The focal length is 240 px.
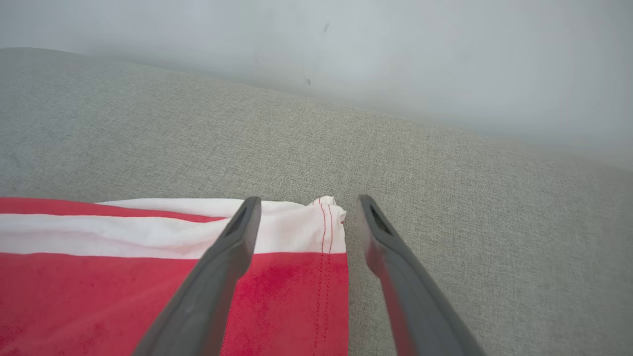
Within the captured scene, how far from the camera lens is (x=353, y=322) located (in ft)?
0.472

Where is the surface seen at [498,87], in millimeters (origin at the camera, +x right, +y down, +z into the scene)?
(230, -138, 302)

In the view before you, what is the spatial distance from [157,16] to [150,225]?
399mm

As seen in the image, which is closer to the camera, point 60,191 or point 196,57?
point 60,191

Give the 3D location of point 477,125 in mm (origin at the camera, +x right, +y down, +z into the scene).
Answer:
(237, -104, 355)

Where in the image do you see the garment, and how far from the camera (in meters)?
(124, 296), 0.148 meters

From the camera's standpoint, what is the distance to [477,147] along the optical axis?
0.213m

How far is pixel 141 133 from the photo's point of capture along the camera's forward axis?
22.9 centimetres

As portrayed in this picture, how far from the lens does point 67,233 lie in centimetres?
16.6

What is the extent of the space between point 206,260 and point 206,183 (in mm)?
135

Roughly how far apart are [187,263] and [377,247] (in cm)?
13.3

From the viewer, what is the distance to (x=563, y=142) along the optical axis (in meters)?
0.329

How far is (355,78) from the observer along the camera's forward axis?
1.180ft

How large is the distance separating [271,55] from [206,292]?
39.3cm

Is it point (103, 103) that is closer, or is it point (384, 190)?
point (384, 190)

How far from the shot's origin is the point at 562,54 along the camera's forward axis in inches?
9.82

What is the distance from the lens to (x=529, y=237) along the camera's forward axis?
0.167 m
